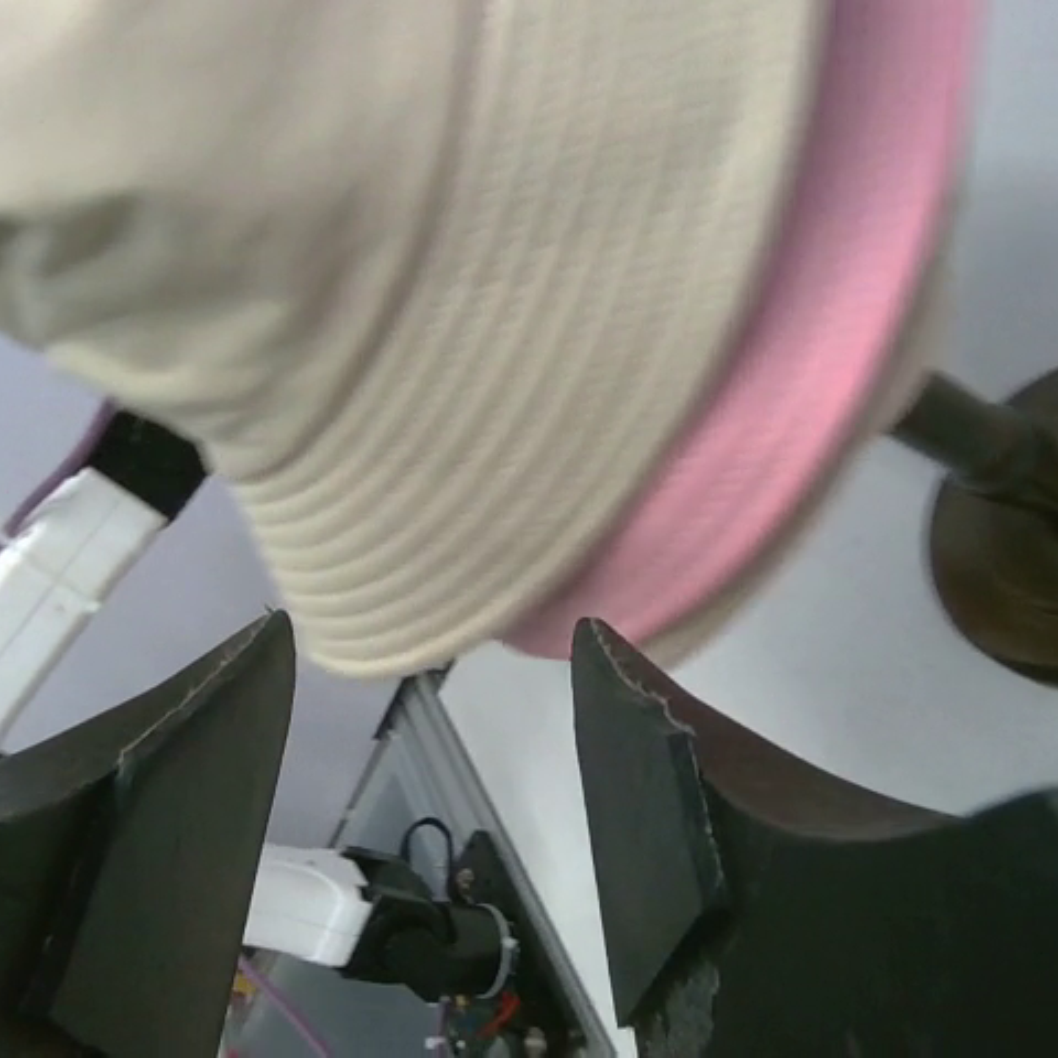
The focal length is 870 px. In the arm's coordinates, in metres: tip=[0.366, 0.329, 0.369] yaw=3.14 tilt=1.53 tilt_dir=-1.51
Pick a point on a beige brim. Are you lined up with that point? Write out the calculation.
Beige brim: pixel (378, 549)
Going straight down, the gripper lands: right of the image
Error right in the image: about -0.028 m
Error up in the image: about 0.035 m
Image right, in the arm's axes = (cos(yaw), sin(yaw)) = (cos(3.14), sin(3.14)) = (-1.000, 0.002)
Image up, in the arm's axes = (-sin(yaw), cos(yaw)) = (-0.002, -1.000)
Move = error right * image right + error up * image up = -0.028 * (-1.000, 0.002) + 0.035 * (-0.002, -1.000) = (0.028, -0.035) m
Target = tip + move = (0.366, 0.329) + (0.028, -0.035) = (0.394, 0.294) m
Length of the move = sqrt(0.028^2 + (-0.035)^2) = 0.045 m
Lined up (within 0.02 m)? 0.045 >= 0.02, so no
